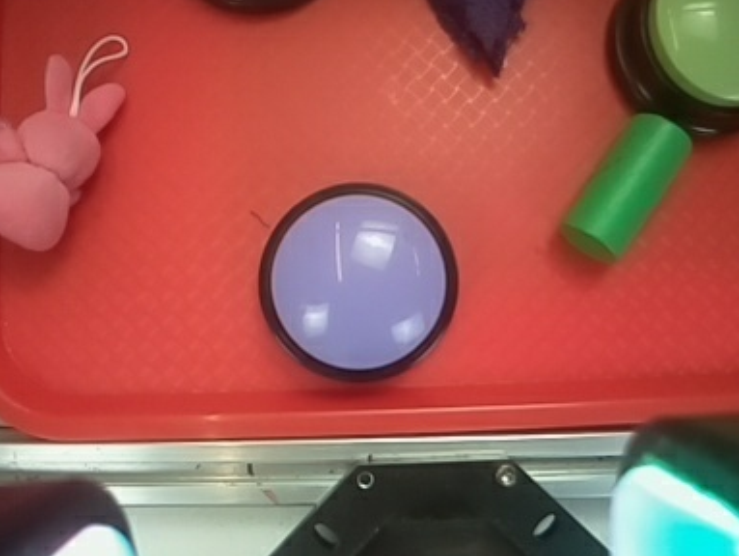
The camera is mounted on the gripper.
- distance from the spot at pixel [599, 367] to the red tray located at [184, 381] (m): 0.208
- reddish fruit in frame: false
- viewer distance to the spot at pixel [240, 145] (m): 0.328
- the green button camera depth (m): 0.284
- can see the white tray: false
